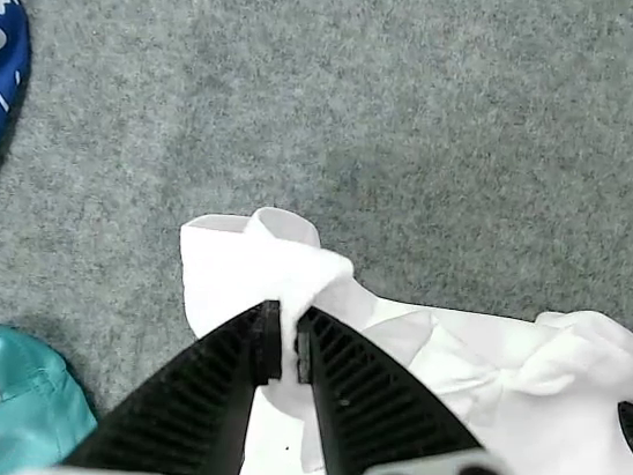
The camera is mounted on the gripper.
how far away is the teal shirt at (9, 410) from the camera in this shot
No need to be exact. Tell me briefly.
0.23 m.
Depth reading at the spot at (527, 261)? No need to be exact. Tell me briefly.
Maybe 0.27 m.
In three-dimensional space, how far apart are the teal shirt at (9, 410) and the spot at (625, 360)? No need to be exact. Tell me briefly.
0.28 m or so.
Is the spot at (535, 321) more distant from the camera than 0.6 m? True or false?
False.
Tell me how far into the scene the spot at (625, 360) sits, measured from the camera. No need to be exact. Tell me briefly.
Somewhere near 0.25 m.
What's the spatial distance between the spot at (527, 261) and the spot at (535, 321)? No need to be exact. Tell me briefly.
I get 0.03 m.
